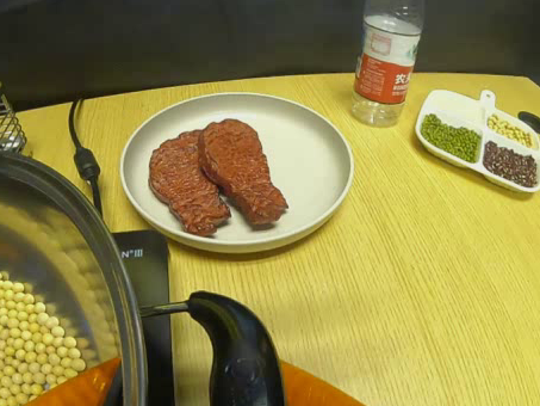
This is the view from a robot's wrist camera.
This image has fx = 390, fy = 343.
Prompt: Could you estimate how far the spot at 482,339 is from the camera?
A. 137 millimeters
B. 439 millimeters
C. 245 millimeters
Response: C

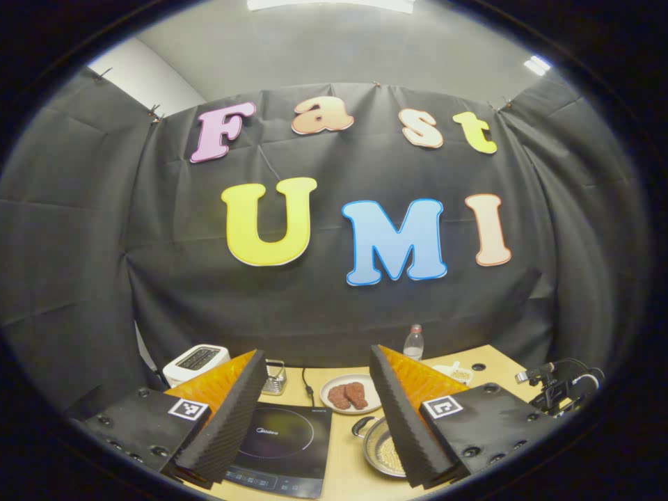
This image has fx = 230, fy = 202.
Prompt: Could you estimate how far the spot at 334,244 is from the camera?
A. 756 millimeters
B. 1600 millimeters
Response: A

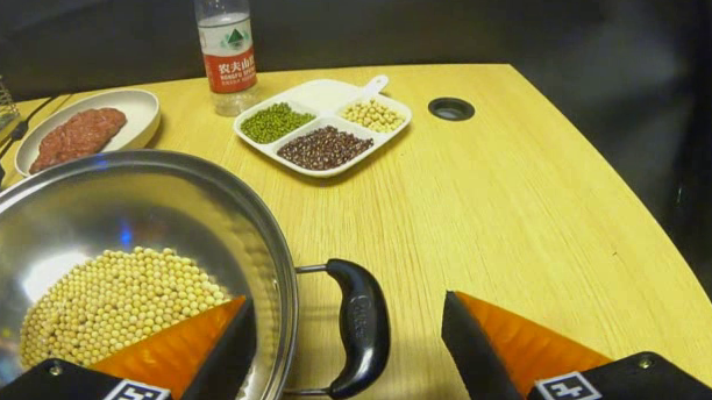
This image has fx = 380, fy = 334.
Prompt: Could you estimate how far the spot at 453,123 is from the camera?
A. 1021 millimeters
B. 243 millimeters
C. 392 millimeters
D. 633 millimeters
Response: C

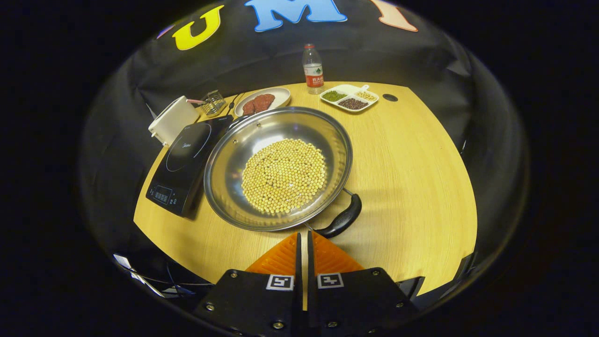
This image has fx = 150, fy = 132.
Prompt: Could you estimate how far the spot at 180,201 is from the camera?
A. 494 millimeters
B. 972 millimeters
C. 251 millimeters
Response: C

